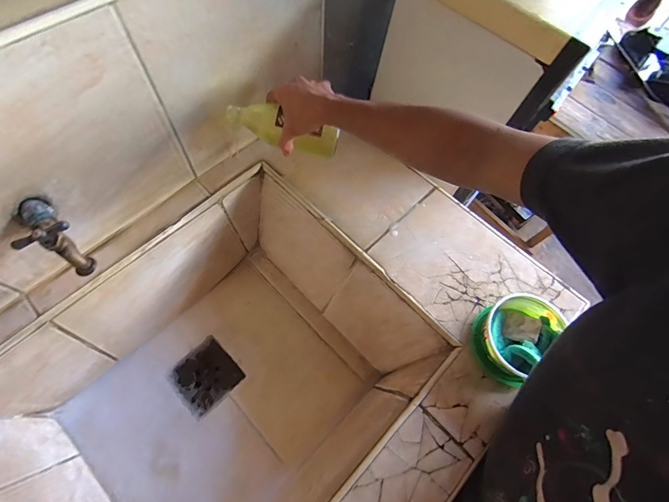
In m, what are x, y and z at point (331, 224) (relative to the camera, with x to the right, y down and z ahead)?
(-0.005, -0.045, 0.594)

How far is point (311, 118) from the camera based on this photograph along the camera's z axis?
46.1cm

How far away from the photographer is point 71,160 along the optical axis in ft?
1.44

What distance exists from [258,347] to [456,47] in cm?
63.2

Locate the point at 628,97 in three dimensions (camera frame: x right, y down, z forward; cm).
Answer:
(95.2, -49.5, 112.9)

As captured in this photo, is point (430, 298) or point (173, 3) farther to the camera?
point (430, 298)

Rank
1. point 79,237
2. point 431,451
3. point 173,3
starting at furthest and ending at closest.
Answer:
point 79,237 → point 431,451 → point 173,3

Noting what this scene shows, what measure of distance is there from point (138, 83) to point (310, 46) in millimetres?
303

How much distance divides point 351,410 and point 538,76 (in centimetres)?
61.0

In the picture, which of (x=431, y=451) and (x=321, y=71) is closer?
(x=431, y=451)

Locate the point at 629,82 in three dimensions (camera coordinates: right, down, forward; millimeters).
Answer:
(970, -555, 1148)

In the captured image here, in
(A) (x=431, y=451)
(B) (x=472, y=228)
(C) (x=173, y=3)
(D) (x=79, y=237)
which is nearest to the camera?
(C) (x=173, y=3)

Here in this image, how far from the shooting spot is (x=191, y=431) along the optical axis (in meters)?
0.61

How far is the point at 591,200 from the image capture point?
25.4 centimetres

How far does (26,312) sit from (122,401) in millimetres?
223

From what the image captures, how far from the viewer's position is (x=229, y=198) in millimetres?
637

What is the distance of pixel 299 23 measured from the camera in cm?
55.3

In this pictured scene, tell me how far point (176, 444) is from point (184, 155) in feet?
1.59

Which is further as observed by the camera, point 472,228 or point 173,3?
point 472,228

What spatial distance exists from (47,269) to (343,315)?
1.548ft

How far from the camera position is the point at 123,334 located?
0.63m

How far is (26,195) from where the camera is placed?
0.42 meters

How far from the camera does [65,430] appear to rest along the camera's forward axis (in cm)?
60.1
